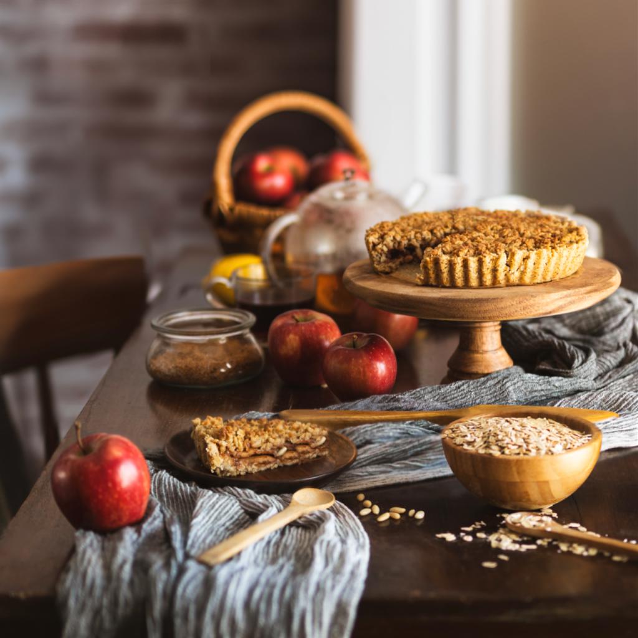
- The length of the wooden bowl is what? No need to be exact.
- 0.1m
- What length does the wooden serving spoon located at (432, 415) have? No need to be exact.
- 0.3m
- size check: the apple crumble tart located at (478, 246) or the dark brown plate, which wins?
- the apple crumble tart
